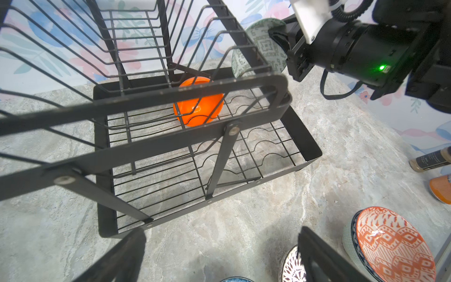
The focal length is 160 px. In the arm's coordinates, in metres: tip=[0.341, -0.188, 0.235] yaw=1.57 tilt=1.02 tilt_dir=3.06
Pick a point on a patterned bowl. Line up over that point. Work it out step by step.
Patterned bowl: at (397, 253)
Going straight down, the gripper lands at: (202, 244)
Offset right in the image ≈ 0.351 m
Offset up in the image ≈ -0.016 m
Image right, in the arm's axes = (cos(yaw), sin(yaw)) = (cos(1.57), sin(1.57)) = (0.001, 1.000)
Image up, in the arm's axes = (-sin(yaw), cos(yaw)) = (-1.000, 0.001)
Move = offset right × image right + offset up × image up = 0.351 × (0.001, 1.000) + (-0.016) × (-1.000, 0.001) = (0.016, 0.351) m
Goal = tip + move = (0.341, -0.188) + (0.016, 0.351) = (0.357, 0.163) m
Distance to move = √(0.016² + 0.351²) = 0.351 m
Lined up before the move (within 0.02 m)? 0.351 ≥ 0.02, so no
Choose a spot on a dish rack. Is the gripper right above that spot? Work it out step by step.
Dish rack: at (143, 178)
Going straight down, the gripper lands at: (202, 244)
Offset right in the image ≈ -0.125 m
Offset up in the image ≈ 0.106 m
Image right, in the arm's axes = (cos(yaw), sin(yaw)) = (cos(1.57), sin(1.57)) = (0.001, 1.000)
Image up, in the arm's axes = (-sin(yaw), cos(yaw)) = (-1.000, 0.001)
Move = offset right × image right + offset up × image up = -0.125 × (0.001, 1.000) + 0.106 × (-1.000, 0.001) = (-0.106, -0.125) m
Goal = tip + move = (0.341, -0.188) + (-0.106, -0.125) = (0.235, -0.313) m
Distance to move = √((-0.106)² + (-0.125)²) = 0.164 m
Lined up (within 0.02 m)? 0.164 ≥ 0.02, so no
